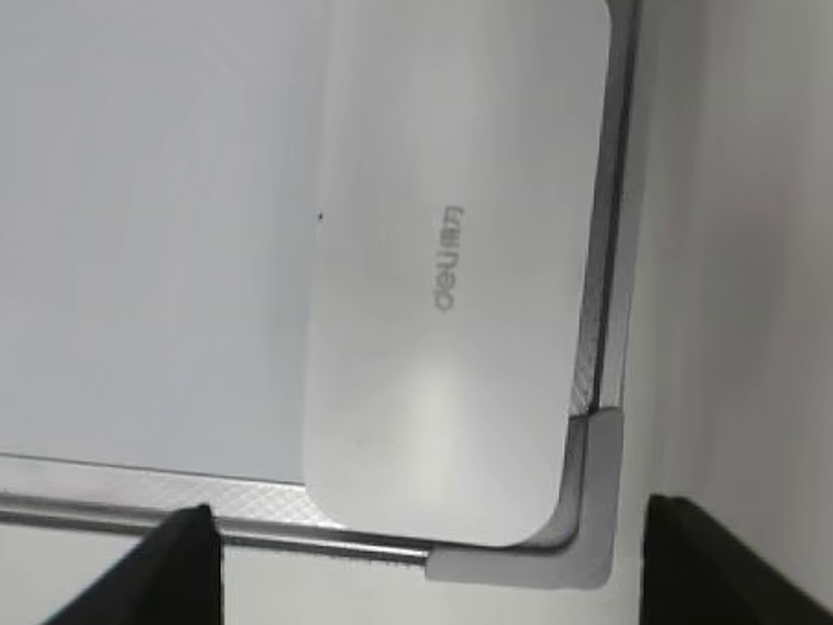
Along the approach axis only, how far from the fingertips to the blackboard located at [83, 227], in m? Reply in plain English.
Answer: The forward offset of the blackboard located at [83, 227] from the gripper's fingertips along the gripper's pointing direction is 0.139 m.
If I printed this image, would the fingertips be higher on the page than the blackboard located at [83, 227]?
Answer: No.
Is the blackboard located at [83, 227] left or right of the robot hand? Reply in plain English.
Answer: Horizontally, the blackboard located at [83, 227] is offset from the gripper to the left.
